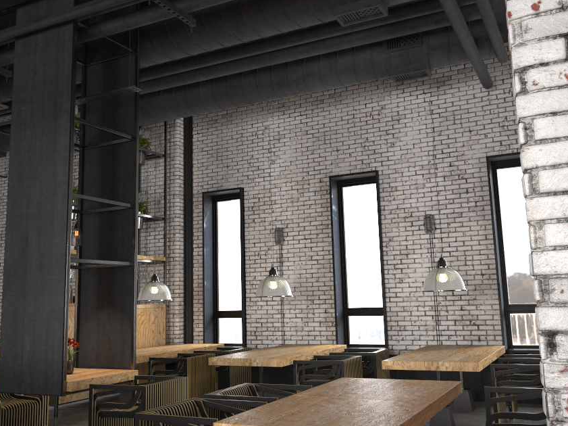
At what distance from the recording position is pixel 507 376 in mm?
6589

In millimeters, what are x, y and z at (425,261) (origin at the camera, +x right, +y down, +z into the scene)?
(2055, 702, 8734)

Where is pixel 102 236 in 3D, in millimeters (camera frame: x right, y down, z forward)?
(-2032, 261, 6734)

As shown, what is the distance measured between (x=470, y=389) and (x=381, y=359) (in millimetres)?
1340

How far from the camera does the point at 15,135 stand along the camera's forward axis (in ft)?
20.1

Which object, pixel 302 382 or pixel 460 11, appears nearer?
pixel 460 11

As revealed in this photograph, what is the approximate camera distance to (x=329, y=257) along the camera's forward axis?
371 inches

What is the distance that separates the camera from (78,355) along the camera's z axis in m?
6.69

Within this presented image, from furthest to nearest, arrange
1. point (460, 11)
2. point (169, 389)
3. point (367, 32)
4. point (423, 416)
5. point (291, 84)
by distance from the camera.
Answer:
point (291, 84)
point (367, 32)
point (460, 11)
point (169, 389)
point (423, 416)

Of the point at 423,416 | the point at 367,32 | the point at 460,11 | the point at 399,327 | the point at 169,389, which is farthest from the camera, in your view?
the point at 399,327

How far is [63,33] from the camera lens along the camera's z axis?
5.97 m

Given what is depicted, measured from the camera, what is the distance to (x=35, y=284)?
5.73 metres

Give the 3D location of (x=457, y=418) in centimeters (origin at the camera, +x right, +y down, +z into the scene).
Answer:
(204, 241, 710)

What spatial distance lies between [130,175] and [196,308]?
4.30 m

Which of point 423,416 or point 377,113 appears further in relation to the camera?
point 377,113

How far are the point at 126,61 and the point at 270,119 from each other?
3.67 meters

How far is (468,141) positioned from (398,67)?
5.84ft

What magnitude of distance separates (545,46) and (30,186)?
5.40 metres

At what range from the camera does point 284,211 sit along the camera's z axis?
32.4ft

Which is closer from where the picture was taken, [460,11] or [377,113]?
[460,11]

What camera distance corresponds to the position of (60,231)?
567 cm

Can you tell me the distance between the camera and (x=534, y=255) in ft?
5.01

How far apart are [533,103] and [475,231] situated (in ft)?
23.7
